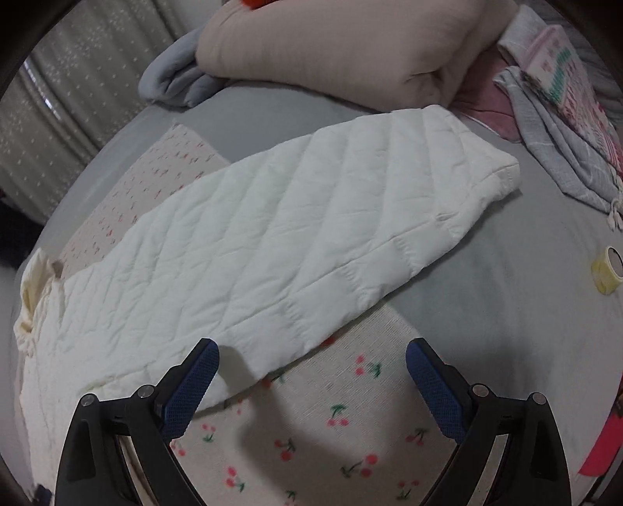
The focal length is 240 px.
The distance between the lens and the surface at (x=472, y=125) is 183 mm.
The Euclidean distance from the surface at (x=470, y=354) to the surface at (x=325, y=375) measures 80 mm.
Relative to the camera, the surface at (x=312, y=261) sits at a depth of 135 mm.
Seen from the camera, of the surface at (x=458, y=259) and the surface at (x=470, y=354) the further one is the surface at (x=458, y=259).
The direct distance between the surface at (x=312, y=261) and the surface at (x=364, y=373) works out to 67 mm.
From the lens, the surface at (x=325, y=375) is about 117 mm away.
